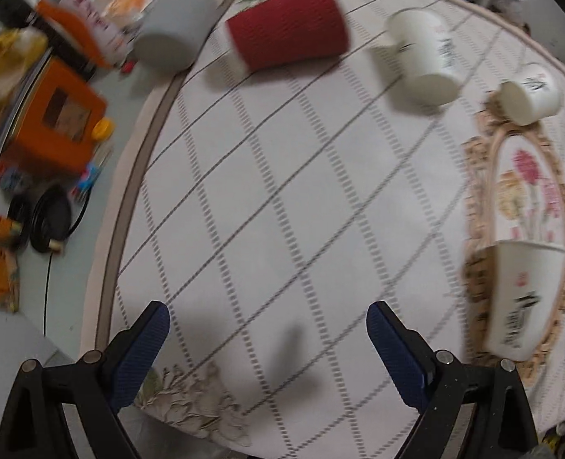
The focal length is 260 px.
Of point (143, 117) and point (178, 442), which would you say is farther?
point (143, 117)

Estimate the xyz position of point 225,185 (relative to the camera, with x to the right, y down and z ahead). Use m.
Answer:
(-0.048, -0.037, 0.212)

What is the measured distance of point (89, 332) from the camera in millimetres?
208

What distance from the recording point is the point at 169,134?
232mm

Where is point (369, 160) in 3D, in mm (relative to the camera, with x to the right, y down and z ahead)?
(73, -57, 200)

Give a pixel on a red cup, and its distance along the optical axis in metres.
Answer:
(288, 26), 0.163 metres

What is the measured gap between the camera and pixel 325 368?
0.176m

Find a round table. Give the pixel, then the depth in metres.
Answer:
(273, 206), 0.204 metres

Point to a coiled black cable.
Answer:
(50, 218)

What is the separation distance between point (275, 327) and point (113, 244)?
181 mm

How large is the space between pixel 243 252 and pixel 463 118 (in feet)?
0.825

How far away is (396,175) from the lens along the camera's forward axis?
194 millimetres

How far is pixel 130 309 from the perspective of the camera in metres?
0.206

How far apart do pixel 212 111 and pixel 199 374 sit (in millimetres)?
247

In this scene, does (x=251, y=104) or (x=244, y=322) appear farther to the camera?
(x=251, y=104)

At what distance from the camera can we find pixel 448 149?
192mm

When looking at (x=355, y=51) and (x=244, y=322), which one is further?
(x=355, y=51)

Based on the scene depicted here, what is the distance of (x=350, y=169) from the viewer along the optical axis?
0.201 m

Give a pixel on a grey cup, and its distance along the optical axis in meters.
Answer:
(175, 26), 0.188 meters

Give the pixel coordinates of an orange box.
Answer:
[52, 130]

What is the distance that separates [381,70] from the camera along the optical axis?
0.214m

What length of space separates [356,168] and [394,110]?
7.6 cm
